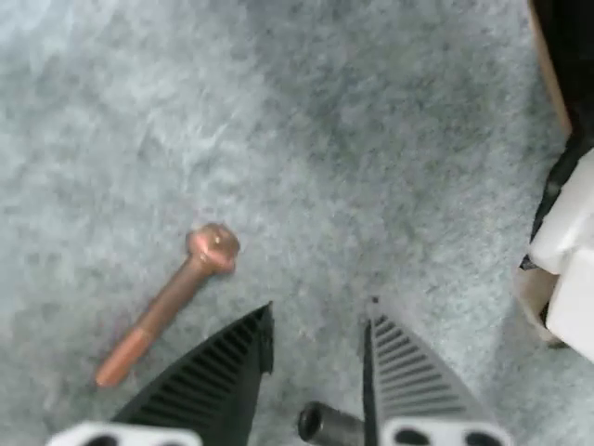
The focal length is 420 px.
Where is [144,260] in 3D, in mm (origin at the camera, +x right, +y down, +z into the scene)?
(-58, 15, 159)

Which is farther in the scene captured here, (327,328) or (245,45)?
(327,328)

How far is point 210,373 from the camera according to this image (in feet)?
0.302

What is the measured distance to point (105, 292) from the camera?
161 millimetres

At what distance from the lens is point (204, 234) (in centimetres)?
15.7

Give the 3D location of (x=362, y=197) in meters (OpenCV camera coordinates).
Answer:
(0.026, -0.010, 0.169)

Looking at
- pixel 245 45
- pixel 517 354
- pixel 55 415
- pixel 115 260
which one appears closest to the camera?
pixel 245 45

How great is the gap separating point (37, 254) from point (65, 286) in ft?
0.052

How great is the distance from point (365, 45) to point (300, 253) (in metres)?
0.082

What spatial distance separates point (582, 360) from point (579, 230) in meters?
0.111

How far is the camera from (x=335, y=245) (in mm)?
176

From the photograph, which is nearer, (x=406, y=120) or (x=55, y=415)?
(x=406, y=120)

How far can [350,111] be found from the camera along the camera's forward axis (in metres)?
0.152

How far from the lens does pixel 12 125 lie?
130mm

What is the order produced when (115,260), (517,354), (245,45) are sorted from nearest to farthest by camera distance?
(245,45) → (115,260) → (517,354)

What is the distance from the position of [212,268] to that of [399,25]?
110mm

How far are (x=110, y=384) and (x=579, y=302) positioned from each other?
20.5cm

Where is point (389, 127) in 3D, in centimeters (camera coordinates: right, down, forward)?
(3.5, -3.6, 15.9)

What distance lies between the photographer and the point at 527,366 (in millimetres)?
240

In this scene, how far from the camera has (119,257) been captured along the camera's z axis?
0.511 feet

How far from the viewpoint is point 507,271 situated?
204 mm

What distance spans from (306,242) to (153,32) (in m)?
0.092

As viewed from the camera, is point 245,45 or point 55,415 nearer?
point 245,45
